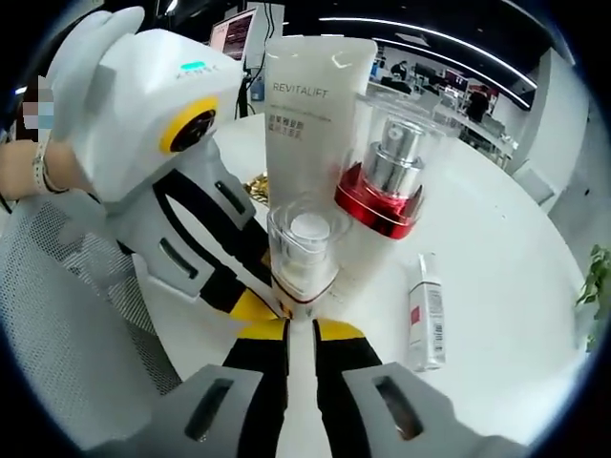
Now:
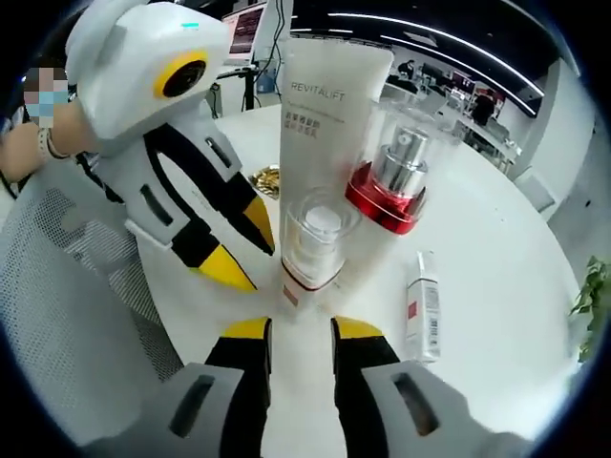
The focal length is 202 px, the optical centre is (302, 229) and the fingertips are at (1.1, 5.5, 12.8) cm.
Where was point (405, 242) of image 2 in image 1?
[404, 245]
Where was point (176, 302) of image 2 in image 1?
[174, 321]
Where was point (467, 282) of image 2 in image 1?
[470, 282]
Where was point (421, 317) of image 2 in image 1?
[425, 322]
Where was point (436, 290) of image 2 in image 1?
[440, 293]
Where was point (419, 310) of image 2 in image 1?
[423, 315]
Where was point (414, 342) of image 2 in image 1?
[419, 348]
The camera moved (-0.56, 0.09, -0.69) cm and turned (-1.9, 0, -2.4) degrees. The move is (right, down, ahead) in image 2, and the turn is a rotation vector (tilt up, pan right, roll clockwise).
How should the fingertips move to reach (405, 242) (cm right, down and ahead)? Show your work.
Match in image 1: (404, 245)
Lens distortion: small
With the camera's turn undone = (404, 245) rotated by (1.9, 0, 2.4) degrees = (403, 243)
Shift in x = 403 - 405 = -2 px, too small to triangulate
Depth by eye: about 23.6 cm
Right of the camera: about 13.2 cm
Down from the camera: about 1.7 cm
From the fingertips = (right, down, depth) - fingertips = (13.2, 1.7, 23.6) - (1.1, 5.5, 12.8) = (12.1, -3.8, 10.8) cm
Between the fingers? no
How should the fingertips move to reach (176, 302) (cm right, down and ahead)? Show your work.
Match in image 1: (174, 321)
Lens distortion: too large to triangulate
Depth by eye: about 16.1 cm
Right of the camera: about -12.4 cm
Down from the camera: about 7.2 cm
From the fingertips = (right, down, depth) - fingertips = (-12.4, 7.2, 16.1) - (1.1, 5.5, 12.8) = (-13.5, 1.7, 3.3) cm
Between the fingers? no
